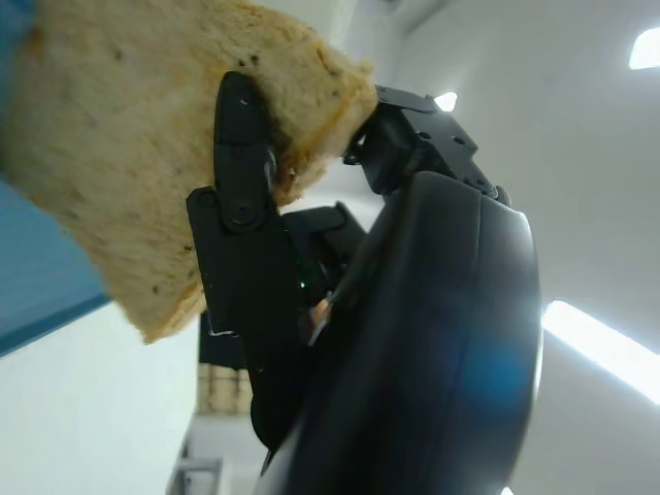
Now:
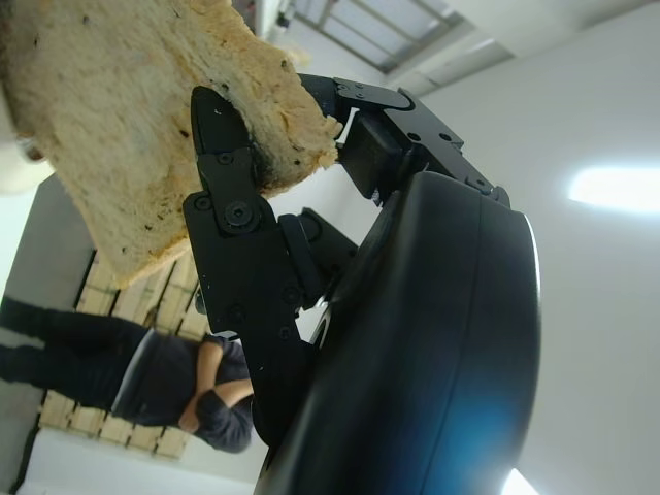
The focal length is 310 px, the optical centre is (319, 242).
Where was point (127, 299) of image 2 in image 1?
hidden
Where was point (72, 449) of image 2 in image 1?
[215, 424]
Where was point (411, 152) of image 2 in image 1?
on the gripper
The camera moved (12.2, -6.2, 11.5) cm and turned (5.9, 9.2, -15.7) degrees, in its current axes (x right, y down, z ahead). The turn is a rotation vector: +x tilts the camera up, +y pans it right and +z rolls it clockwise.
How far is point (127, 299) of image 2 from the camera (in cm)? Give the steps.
In image 1: hidden, so can't triangulate
Depth ≈ 268.6 cm
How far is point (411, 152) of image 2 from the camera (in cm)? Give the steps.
In image 1: it moves with the camera, so can't triangulate
Depth ≈ 9.6 cm
